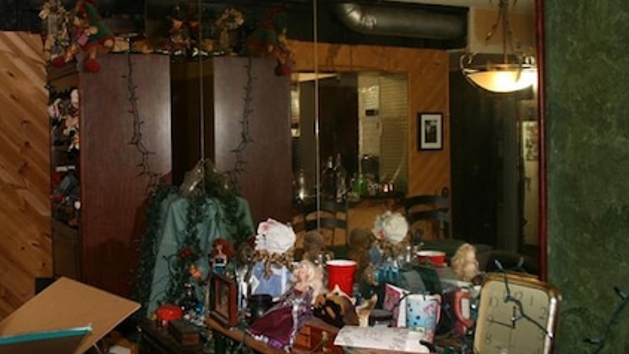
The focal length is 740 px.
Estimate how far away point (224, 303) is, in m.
3.105
